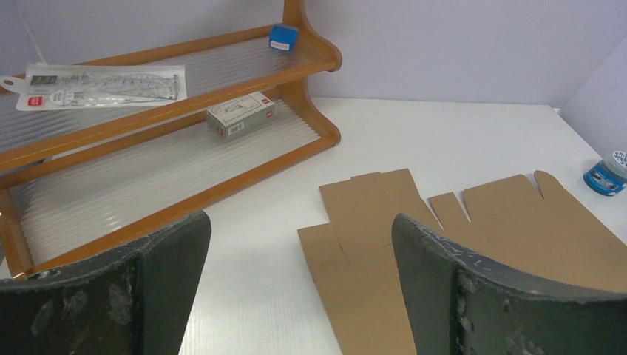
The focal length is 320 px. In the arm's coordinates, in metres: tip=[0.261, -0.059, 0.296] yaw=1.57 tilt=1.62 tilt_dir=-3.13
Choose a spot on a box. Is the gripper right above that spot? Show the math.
Box: pixel (236, 116)
Where the gripper would land: below the image
Error right in the image ≈ -0.092 m
Error up in the image ≈ 0.357 m
Image right, in the arm's axes = (cos(yaw), sin(yaw)) = (cos(1.57), sin(1.57)) = (0.001, 1.000)
Image up, in the arm's axes = (-sin(yaw), cos(yaw)) = (-1.000, 0.001)
Move = error right × image right + error up × image up = -0.092 × (0.001, 1.000) + 0.357 × (-1.000, 0.001) = (-0.357, -0.092) m
New position = tip + move = (0.261, -0.059) + (-0.357, -0.092) = (-0.096, -0.151) m
Length of the move = √((-0.357)² + (-0.092)²) = 0.369 m
Lined up (within 0.02 m)? 0.369 ≥ 0.02, so no
